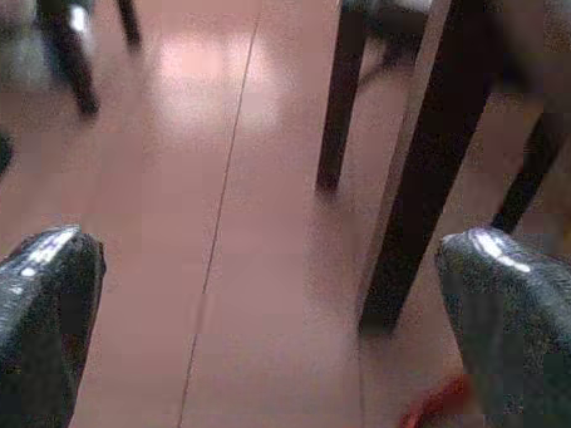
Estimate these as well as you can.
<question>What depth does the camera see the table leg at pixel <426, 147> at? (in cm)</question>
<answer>Roughly 57.5 cm.</answer>
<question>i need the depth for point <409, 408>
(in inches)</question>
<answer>I'd estimate 32.9 in.</answer>
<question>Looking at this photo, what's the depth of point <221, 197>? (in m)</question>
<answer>I'd estimate 1.111 m.</answer>
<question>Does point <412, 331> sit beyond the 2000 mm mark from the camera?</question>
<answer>No.</answer>
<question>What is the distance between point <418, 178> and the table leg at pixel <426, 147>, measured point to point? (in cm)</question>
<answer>Approximately 4.8 cm.</answer>
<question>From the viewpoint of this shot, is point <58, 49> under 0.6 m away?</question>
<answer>No.</answer>
